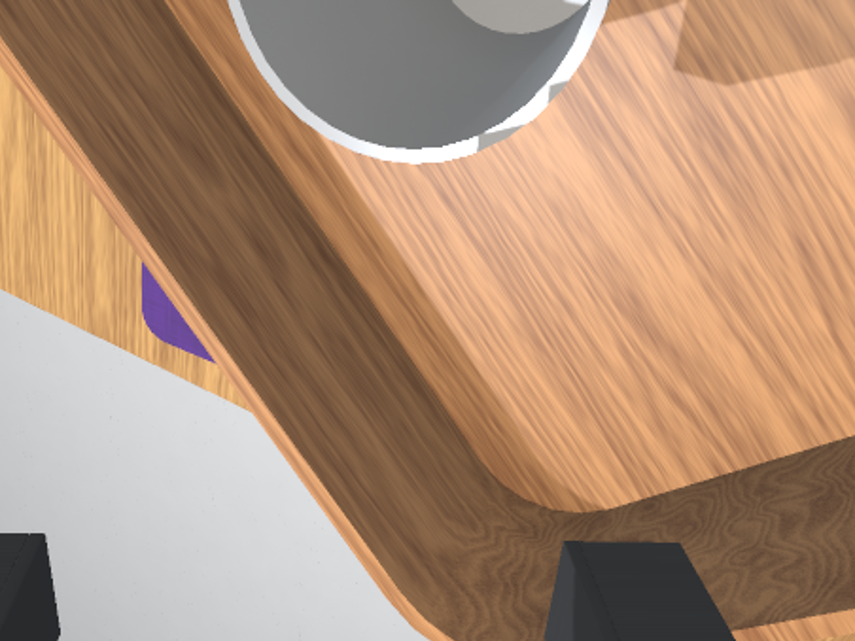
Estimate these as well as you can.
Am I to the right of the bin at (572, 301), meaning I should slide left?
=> no
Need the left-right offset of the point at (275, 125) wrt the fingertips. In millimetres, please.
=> left by 15
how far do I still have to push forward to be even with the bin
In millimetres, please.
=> 156
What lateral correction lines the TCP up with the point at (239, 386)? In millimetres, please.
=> left by 24
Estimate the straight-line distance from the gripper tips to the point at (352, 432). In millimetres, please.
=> 155
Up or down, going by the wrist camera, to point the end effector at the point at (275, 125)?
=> up
